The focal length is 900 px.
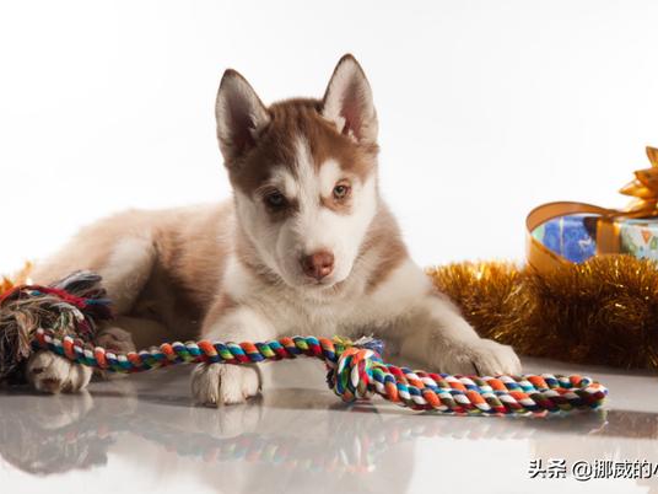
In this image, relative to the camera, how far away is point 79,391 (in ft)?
8.17

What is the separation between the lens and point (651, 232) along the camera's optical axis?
2.96 m

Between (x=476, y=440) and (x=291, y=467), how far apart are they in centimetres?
44

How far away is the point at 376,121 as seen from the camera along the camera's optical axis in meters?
2.77

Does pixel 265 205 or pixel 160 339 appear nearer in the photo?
pixel 265 205

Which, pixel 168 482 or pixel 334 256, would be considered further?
pixel 334 256

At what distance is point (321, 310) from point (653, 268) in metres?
1.00

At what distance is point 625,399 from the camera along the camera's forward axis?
2326 mm

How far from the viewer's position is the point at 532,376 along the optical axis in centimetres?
221

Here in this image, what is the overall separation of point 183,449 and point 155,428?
183 mm

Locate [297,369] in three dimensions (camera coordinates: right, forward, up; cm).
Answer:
(-10, 279, -38)

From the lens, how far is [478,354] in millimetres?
2398

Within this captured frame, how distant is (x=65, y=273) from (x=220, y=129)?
0.92 meters

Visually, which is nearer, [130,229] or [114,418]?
[114,418]

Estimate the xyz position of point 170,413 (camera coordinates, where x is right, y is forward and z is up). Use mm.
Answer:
(-402, 2276, -421)

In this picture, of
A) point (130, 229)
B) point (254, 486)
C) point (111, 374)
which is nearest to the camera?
point (254, 486)

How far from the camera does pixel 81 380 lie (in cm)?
247

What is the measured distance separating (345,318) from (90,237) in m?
1.24

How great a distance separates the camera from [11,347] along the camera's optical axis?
2.45 m

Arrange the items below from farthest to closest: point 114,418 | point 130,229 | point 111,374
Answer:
point 130,229 → point 111,374 → point 114,418

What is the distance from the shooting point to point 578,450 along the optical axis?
1937mm

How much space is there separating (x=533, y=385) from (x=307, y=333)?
0.80 metres

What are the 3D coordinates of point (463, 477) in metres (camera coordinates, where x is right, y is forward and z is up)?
(0.27, 1.82, -0.47)
